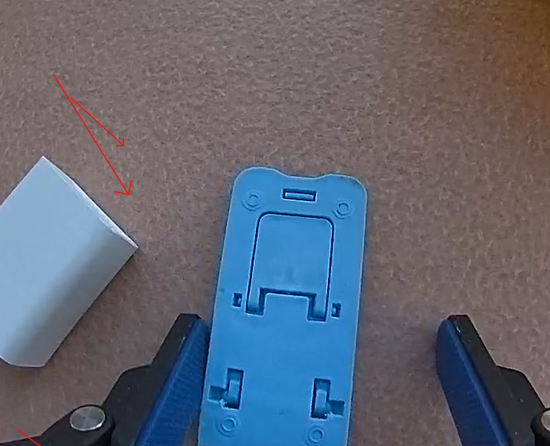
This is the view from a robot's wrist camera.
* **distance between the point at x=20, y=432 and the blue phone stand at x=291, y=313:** 9 centimeters
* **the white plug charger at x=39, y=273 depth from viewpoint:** 11 centimeters
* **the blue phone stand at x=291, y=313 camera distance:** 12 centimeters
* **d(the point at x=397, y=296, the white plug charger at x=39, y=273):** 9 centimeters
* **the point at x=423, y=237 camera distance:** 13 centimeters
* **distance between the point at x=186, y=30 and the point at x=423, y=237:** 10 centimeters
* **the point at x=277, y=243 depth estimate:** 12 centimeters
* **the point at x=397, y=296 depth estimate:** 12 centimeters
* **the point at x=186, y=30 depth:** 15 centimeters
